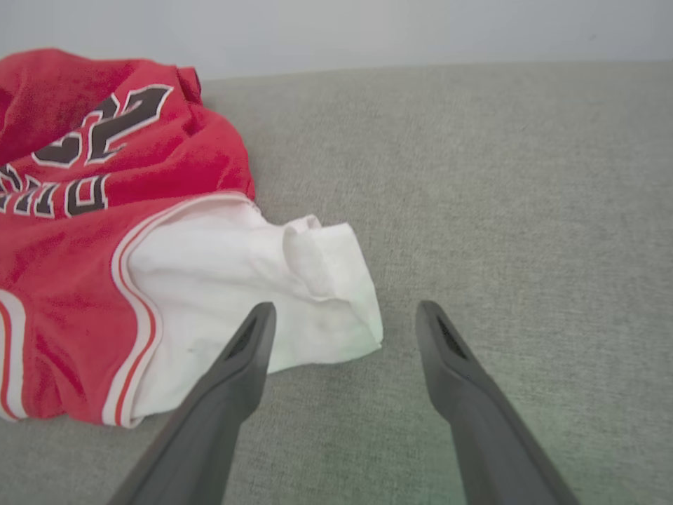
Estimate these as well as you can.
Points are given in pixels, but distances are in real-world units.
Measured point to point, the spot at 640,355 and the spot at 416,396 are 9.6cm apart.
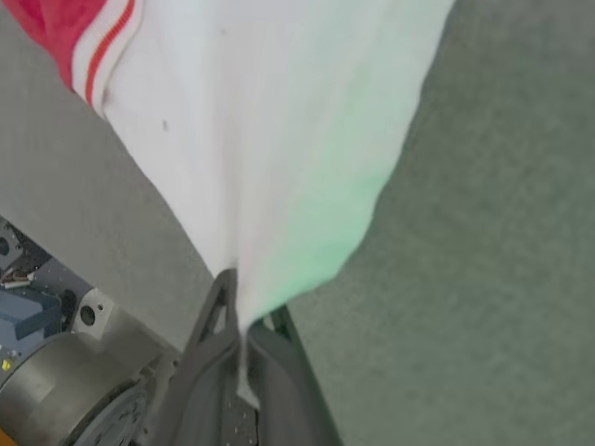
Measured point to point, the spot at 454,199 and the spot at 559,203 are 2.3cm apart.
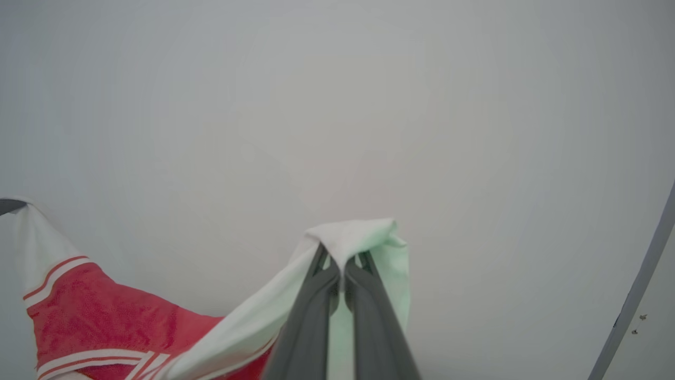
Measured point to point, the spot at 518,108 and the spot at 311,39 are 33.0cm apart.
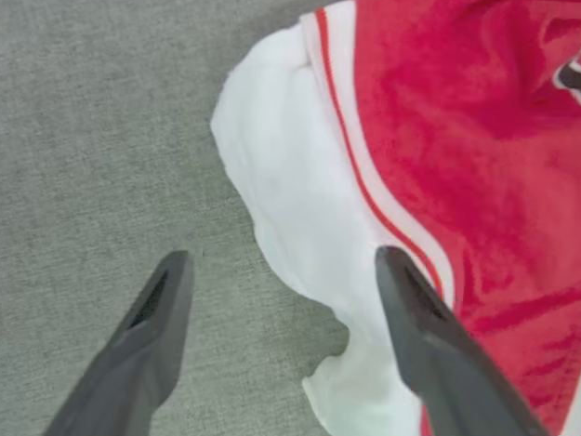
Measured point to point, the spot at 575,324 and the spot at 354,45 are 13.5cm apart.
